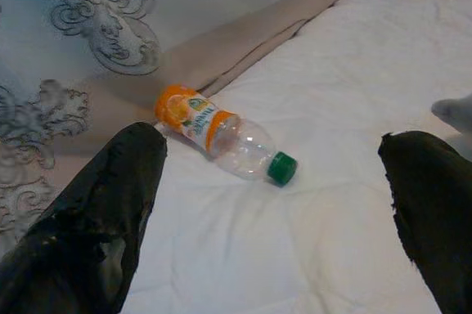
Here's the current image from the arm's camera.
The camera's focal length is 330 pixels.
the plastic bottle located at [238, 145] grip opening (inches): 2.2
